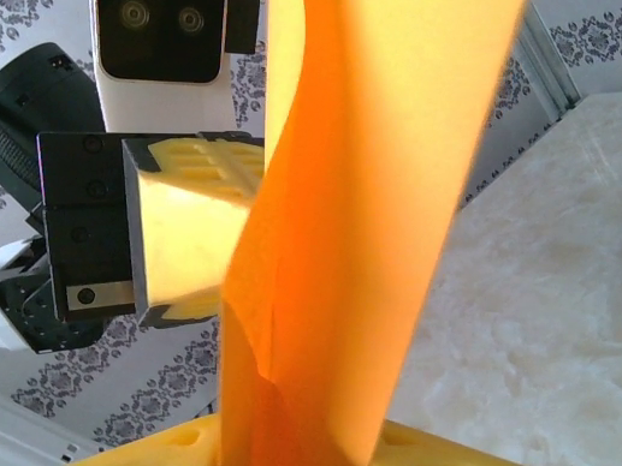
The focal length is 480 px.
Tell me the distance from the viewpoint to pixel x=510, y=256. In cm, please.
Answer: 56.9
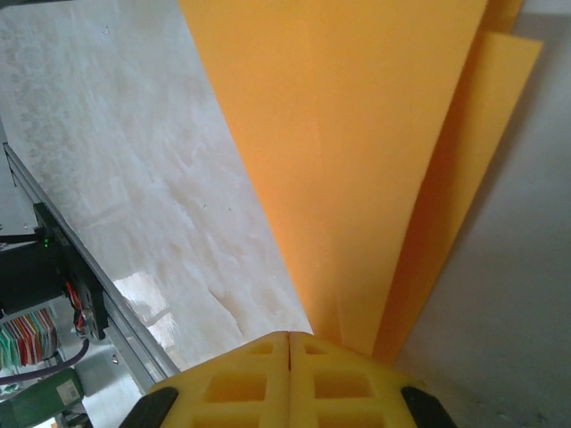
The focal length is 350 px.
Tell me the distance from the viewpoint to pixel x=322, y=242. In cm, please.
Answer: 8.9
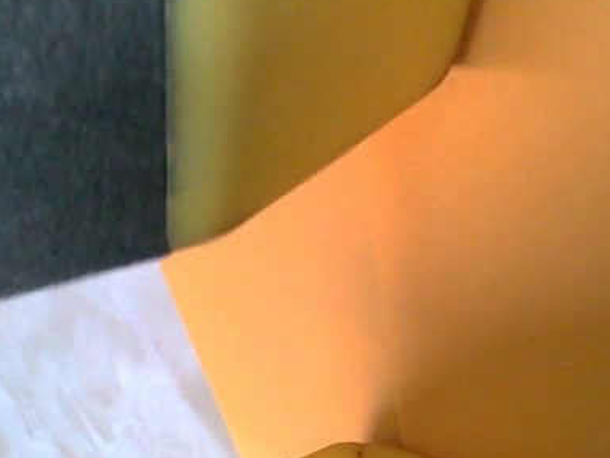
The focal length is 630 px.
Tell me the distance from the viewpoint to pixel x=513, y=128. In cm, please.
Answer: 7.0
